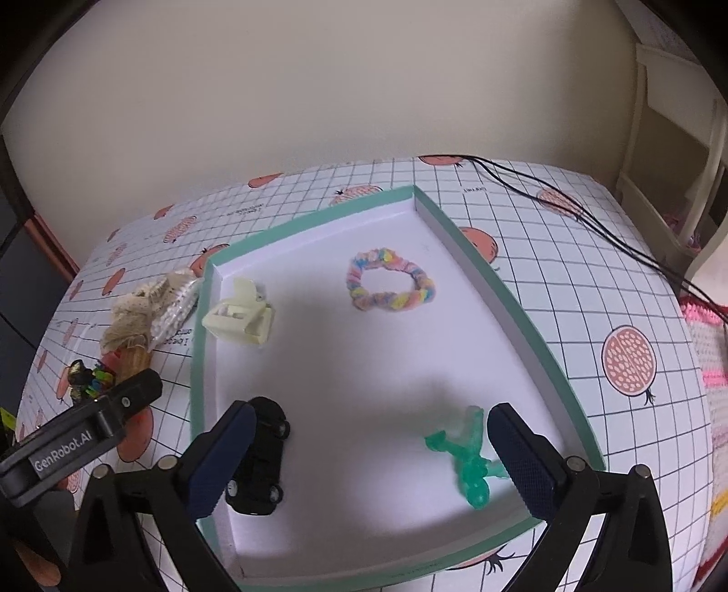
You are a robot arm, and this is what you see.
1. Okay, the spot at pixel 374,553 versus the spot at pixel 238,289: which one's closer to the camera?
the spot at pixel 374,553
2. Give the depth of the spot at pixel 596,432 relative to the camera. Answer in cm.
about 13.1 centimetres
3. The spot at pixel 432,301 or the spot at pixel 486,129: which one is nearer the camera?
the spot at pixel 432,301
4. Depth to the spot at pixel 509,303, please. Answer in cm.
about 17.0 centimetres
